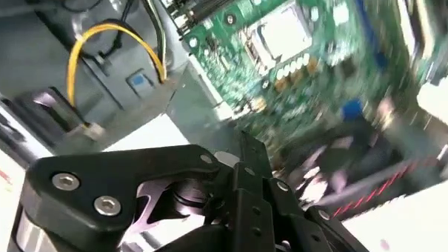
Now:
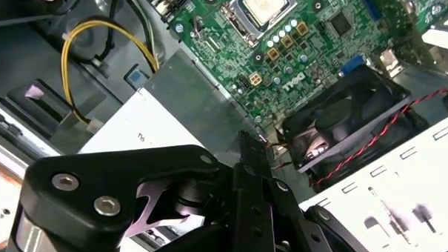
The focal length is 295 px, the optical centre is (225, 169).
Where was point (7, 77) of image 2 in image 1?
[8, 69]
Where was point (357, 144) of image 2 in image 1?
[353, 198]
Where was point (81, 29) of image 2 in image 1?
[95, 31]
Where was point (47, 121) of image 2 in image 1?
[56, 130]
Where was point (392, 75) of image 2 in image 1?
[385, 127]
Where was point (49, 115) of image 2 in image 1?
[58, 124]
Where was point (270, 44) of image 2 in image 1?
[279, 76]
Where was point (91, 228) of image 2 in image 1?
on the gripper
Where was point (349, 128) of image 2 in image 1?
[347, 177]
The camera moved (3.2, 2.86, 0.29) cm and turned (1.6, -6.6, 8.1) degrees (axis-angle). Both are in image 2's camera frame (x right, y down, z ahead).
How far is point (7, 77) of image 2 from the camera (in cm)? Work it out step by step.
Same point in image 1: (8, 69)
Lens distortion: small
Without the rotation = (8, 69) rotated by (-1.6, 6.6, -8.1) degrees = (48, 112)
Disparity in x = 48 - 7 = 41 px
Pixels from centre = 48 - 225 = -177 px
Depth = (focal length * move right - pixels from centre * move ahead) / disparity = (295 * 3.2 - (-177) * 0.29) / 41 = (944 - (-51.33)) / 41 = 995.33 / 41 = 24.3 cm
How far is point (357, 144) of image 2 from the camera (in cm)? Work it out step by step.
Same point in image 1: (353, 198)
Lens distortion: small
Without the rotation = (353, 198) rotated by (-1.6, 6.6, -8.1) degrees = (400, 186)
Disparity in x = 400 - 357 = 43 px
Pixels from centre = 400 - 225 = 175 px
Depth = (focal length * move right - pixels from centre * move ahead) / disparity = (295 * 3.2 - 175 * 0.29) / 43 = (944 - 50.75) / 43 = 893.25 / 43 = 20.8 cm
